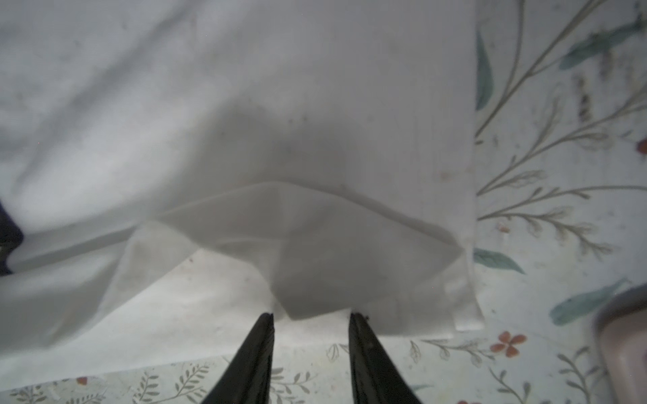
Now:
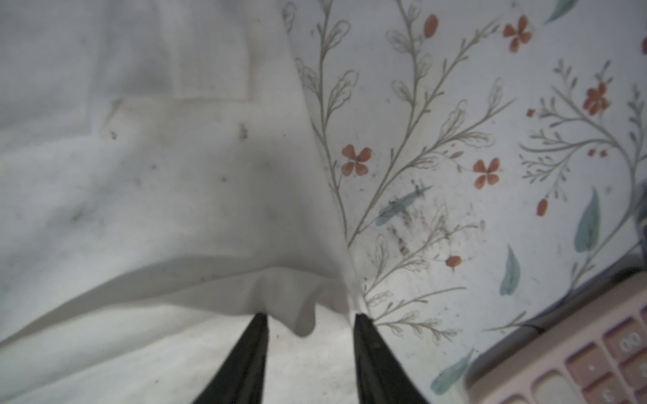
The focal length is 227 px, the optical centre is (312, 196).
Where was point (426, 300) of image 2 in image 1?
[588, 195]
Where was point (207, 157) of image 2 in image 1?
out of view
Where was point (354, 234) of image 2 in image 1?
[523, 77]
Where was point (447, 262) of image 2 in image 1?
[639, 145]
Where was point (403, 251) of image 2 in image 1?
[583, 117]
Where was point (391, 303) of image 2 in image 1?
[540, 189]
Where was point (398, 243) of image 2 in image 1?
[580, 102]
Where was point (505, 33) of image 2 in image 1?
out of view
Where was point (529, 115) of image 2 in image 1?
out of view
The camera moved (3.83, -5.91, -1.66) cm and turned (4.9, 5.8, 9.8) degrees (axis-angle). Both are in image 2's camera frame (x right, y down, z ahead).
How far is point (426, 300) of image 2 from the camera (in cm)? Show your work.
Same point in image 1: (588, 195)
Lens distortion: small, but non-square pixels can throw off triangulation
Depth by eye ≈ 11.4 cm
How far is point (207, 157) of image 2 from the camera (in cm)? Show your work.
Same point in image 1: out of view, so can't triangulate
Depth by eye ≈ 8.8 cm
